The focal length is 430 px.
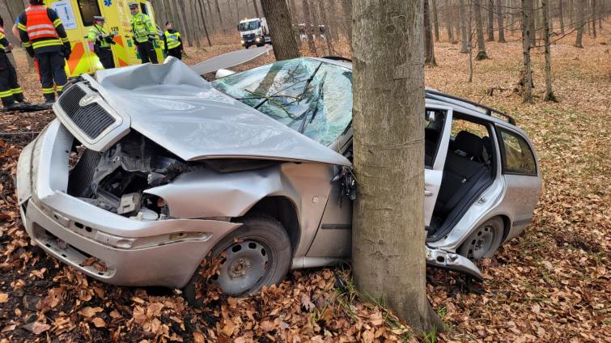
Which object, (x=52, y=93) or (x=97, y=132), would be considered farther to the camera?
(x=52, y=93)

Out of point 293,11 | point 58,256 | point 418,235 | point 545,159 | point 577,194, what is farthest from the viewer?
point 293,11

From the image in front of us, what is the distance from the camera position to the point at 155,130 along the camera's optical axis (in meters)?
2.77

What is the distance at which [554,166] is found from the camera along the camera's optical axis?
331 inches

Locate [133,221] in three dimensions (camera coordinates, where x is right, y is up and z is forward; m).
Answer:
(-0.99, -0.29, 2.48)

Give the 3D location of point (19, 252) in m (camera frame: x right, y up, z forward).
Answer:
(-2.04, -0.58, 3.05)

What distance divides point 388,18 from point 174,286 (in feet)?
7.24

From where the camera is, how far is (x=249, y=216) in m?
2.94

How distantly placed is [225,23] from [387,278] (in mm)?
56065

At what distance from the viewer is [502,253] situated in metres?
5.36

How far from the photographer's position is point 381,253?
315 centimetres

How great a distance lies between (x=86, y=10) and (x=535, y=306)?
11790 mm

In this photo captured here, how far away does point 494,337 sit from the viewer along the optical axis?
3678 millimetres

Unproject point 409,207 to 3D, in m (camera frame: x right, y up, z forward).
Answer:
(0.74, -0.26, 3.04)

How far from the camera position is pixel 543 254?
5.41m

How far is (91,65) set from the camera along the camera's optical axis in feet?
32.3

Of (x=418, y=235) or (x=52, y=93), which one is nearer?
(x=418, y=235)

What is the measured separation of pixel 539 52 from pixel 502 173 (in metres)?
26.8

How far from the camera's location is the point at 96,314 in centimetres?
262

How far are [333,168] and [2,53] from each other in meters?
6.32

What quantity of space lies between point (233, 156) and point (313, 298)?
1.35m

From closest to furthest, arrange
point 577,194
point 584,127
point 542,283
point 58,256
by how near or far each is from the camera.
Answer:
point 58,256 → point 542,283 → point 577,194 → point 584,127

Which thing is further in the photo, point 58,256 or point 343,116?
point 343,116
